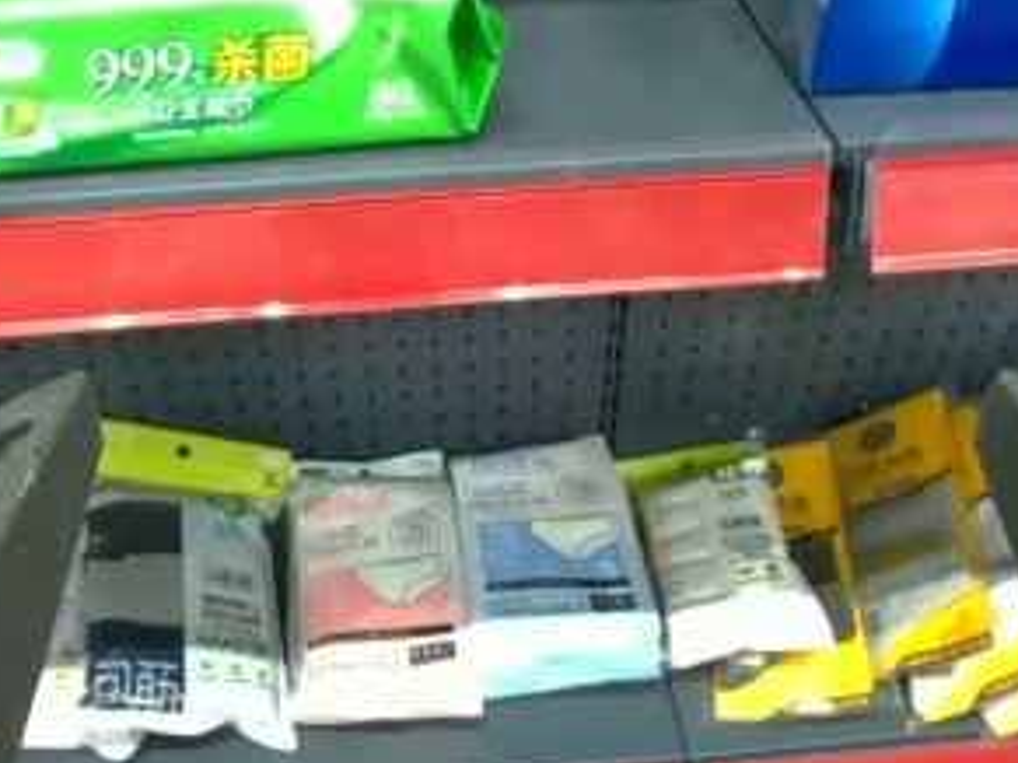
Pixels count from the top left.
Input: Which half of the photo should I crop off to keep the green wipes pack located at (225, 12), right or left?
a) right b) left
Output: a) right
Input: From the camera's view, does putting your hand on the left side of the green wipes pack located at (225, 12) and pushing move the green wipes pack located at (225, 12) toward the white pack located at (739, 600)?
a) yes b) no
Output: a) yes
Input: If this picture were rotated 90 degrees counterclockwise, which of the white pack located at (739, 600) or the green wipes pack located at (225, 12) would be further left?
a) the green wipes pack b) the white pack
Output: a) the green wipes pack
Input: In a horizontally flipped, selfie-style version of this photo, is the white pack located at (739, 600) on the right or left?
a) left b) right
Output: a) left
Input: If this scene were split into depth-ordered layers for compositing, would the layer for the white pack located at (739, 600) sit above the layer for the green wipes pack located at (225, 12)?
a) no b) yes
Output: a) no
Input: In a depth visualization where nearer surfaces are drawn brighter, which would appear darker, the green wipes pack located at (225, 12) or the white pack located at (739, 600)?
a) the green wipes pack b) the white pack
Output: b) the white pack
